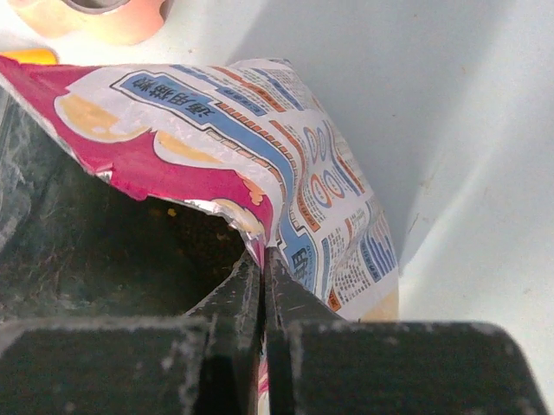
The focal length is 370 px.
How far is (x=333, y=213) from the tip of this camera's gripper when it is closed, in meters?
0.099

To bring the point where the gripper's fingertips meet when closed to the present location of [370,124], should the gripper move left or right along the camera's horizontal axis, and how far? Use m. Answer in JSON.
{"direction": "right", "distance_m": 0.113}

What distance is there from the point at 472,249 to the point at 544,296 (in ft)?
0.298

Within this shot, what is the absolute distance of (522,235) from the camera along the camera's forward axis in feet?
1.355

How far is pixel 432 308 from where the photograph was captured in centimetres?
43.1

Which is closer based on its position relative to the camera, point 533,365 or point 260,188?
point 260,188

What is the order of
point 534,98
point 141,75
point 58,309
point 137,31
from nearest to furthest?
point 141,75 < point 58,309 < point 534,98 < point 137,31

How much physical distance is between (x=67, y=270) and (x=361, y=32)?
0.386 meters

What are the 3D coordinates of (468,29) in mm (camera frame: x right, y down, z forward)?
(209, -194, 411)

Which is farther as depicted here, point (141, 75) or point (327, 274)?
point (327, 274)

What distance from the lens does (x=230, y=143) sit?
16.0 cm

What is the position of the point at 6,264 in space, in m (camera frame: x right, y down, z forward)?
(-0.142, 0.030, 0.189)

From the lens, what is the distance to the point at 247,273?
0.358ft

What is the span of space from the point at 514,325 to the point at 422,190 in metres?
0.180

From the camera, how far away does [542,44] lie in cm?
40.1

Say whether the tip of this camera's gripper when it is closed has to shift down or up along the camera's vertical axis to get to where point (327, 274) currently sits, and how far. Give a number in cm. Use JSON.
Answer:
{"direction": "down", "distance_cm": 2.1}

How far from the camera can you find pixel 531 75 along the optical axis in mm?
404

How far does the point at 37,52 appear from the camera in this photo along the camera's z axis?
48.4 centimetres

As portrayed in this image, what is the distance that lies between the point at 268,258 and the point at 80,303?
0.157 metres

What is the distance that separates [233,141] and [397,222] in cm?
31.6

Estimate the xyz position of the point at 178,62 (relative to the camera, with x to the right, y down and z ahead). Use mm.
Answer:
(-123, -181, 461)

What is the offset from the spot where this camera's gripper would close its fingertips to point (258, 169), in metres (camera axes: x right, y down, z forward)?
(-0.002, -0.034, 0.005)

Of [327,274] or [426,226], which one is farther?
[426,226]

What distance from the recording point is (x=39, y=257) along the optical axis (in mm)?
208

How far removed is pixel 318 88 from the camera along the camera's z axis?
437mm

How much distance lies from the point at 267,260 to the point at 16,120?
0.159 m

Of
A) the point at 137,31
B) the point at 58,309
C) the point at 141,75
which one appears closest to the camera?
the point at 141,75
